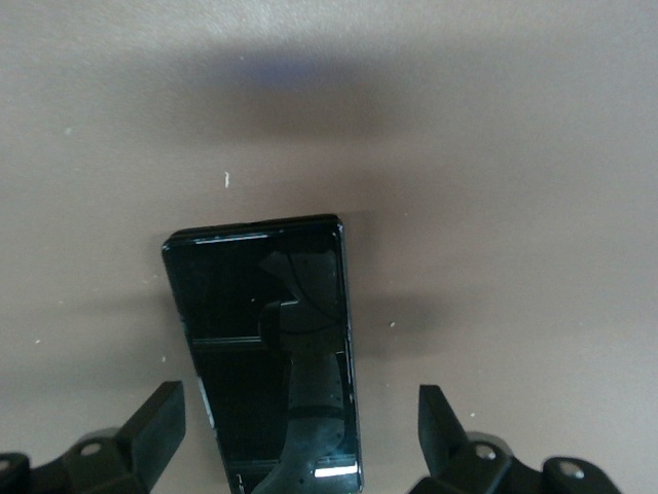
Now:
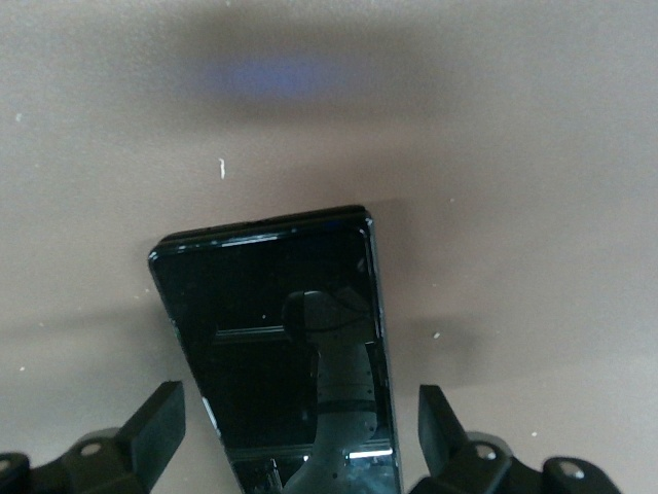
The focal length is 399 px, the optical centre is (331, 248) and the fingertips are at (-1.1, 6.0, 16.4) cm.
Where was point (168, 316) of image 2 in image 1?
[174, 300]
